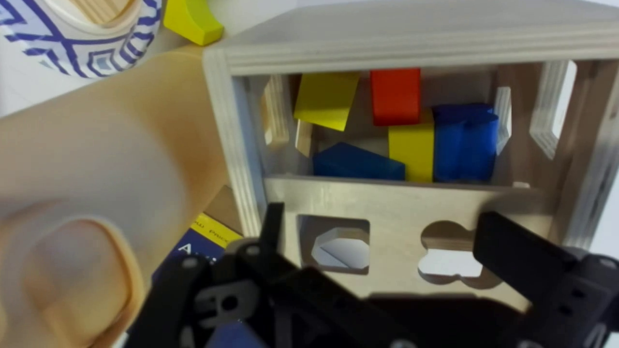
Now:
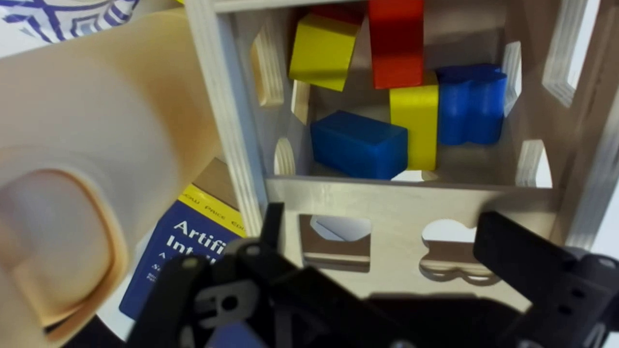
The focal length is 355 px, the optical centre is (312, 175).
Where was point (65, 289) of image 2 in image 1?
[86, 324]
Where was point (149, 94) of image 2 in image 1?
[163, 136]
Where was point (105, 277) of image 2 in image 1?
[122, 311]
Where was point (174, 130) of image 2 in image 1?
[185, 169]
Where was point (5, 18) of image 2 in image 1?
[25, 51]
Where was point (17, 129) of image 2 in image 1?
[49, 180]
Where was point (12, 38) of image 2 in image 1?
[29, 67]
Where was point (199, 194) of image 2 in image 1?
[205, 218]
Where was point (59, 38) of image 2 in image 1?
[76, 71]
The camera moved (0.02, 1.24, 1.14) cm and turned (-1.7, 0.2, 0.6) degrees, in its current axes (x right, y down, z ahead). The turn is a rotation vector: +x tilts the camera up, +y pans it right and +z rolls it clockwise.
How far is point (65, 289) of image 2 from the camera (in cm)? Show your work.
Same point in image 1: (86, 324)
Lens distortion: small
Corrected for the turn = (86, 324) rotated by (1.7, -0.2, -0.6) degrees = (88, 314)
Disparity in y = 314 - 289 = 25 px
Pixels from centre = 314 - 175 = 139 px
Depth = (focal length * move down - pixels from centre * move ahead) / disparity = (355 * 1.24 - 139 * 1.14) / 25 = (440.2 - 158.46) / 25 = 281.74 / 25 = 11.3 cm
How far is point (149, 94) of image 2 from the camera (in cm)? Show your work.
Same point in image 1: (163, 136)
Lens distortion: small
Corrected for the turn = (163, 136) rotated by (1.7, -0.2, -0.6) degrees = (161, 127)
Disparity in y = 127 - 94 = 33 px
Pixels from centre = 127 - 175 = -48 px
Depth = (focal length * move down - pixels from centre * move ahead) / disparity = (355 * 1.24 - (-48) * 1.14) / 33 = (440.2 - (-54.72)) / 33 = 494.92 / 33 = 15.0 cm
